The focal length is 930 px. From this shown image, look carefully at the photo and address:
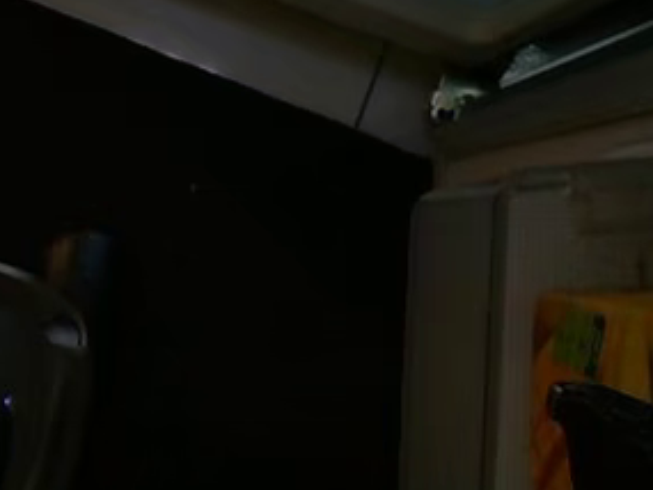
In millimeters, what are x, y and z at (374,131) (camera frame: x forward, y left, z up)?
(711, -34, 86)

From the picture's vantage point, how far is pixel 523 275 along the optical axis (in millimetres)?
335

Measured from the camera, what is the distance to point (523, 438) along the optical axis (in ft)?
1.090

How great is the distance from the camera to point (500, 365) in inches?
13.19

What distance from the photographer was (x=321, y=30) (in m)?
0.698

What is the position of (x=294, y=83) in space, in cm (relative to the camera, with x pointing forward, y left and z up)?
(70.0, 2.7, 12.2)

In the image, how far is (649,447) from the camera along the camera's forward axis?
0.096 m

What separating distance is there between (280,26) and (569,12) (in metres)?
0.258

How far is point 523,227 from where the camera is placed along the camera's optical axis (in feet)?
1.103

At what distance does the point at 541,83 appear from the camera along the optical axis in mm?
474

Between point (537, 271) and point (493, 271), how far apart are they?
0.017 meters

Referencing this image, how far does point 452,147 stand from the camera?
64.7cm

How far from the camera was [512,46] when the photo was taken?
1.964 feet

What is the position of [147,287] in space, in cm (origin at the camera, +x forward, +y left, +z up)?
(68.2, 13.6, -3.2)
